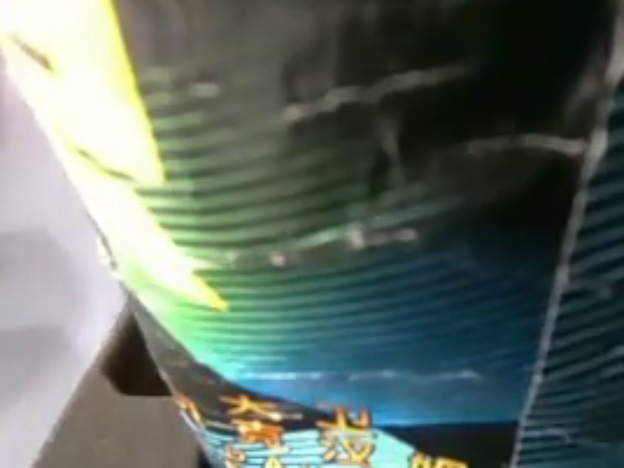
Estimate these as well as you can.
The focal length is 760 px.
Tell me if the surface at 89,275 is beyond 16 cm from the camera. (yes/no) Yes
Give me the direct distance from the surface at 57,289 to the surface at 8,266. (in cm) 2.4 cm
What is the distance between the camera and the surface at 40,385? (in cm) 27.3 cm
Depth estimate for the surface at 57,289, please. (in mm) 300 mm
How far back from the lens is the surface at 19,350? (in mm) 283 mm
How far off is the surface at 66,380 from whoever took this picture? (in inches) 10.8 in
